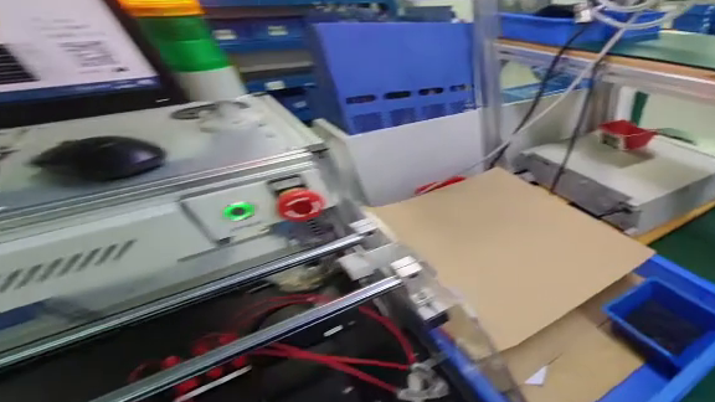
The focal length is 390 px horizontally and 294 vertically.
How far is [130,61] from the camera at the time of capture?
428 mm

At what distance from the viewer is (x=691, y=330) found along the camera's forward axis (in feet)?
1.505

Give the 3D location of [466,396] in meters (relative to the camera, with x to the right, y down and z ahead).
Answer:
(0.131, 0.321, 0.487)

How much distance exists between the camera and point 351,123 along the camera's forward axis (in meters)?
0.871

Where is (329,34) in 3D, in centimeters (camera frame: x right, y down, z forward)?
(-4.5, -40.0, 76.8)

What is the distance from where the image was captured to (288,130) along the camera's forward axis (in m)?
0.498

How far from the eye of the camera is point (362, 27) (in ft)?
2.553

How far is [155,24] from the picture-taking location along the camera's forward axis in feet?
1.530

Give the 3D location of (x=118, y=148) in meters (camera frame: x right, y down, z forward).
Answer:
(-0.181, -0.060, 0.432)

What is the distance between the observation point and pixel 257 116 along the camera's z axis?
536mm

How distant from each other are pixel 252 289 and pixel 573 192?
27.05 inches

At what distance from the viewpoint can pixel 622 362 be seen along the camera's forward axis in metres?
0.456

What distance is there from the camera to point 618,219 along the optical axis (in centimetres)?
70.8
